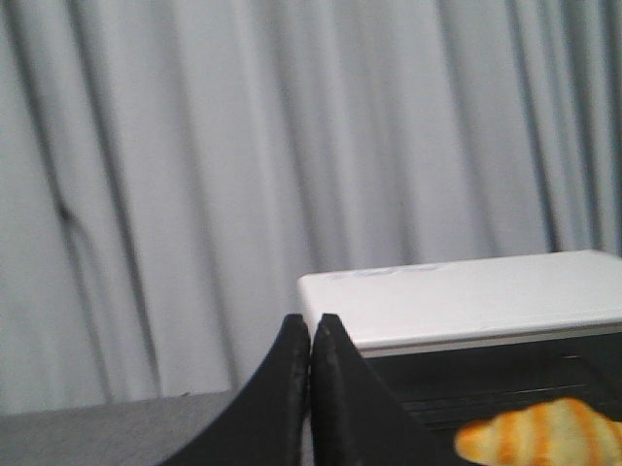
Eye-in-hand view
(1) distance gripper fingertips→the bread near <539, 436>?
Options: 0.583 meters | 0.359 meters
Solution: 0.359 meters
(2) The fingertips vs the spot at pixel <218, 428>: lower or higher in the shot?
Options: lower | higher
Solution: higher
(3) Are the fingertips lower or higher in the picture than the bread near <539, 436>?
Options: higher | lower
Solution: higher
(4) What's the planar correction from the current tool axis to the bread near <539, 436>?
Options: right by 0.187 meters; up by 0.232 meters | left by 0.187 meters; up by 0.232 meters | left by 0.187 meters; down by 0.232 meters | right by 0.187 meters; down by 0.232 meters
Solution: right by 0.187 meters; down by 0.232 meters
